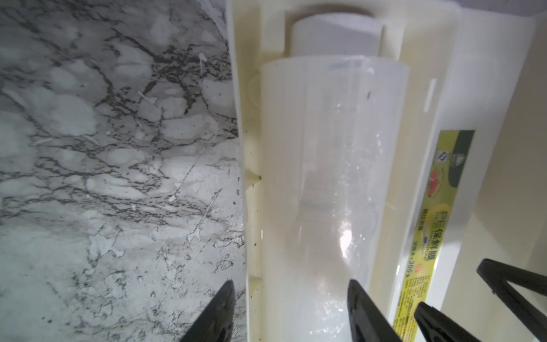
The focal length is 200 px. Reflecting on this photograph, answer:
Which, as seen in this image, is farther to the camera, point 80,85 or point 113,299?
point 113,299

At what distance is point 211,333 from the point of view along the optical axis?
0.070 metres

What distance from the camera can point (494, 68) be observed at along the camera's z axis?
11.1 cm

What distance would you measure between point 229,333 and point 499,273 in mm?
165

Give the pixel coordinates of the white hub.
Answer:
(333, 34)

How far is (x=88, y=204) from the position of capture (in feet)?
0.408

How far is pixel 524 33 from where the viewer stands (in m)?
0.111

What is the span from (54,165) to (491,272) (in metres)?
0.265

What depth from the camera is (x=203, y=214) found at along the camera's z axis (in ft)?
0.448

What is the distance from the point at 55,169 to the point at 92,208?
2.6cm

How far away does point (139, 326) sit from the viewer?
0.159 m

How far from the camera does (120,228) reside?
0.432ft

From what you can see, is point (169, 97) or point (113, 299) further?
point (113, 299)

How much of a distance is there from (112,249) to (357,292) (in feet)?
0.486

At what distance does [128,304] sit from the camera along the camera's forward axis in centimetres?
15.1

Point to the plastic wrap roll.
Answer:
(318, 147)

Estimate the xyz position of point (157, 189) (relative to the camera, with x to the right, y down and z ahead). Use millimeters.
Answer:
(-69, 10, 127)

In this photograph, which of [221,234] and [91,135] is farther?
[221,234]

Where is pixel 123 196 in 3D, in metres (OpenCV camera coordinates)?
(-0.088, 0.014, 0.126)
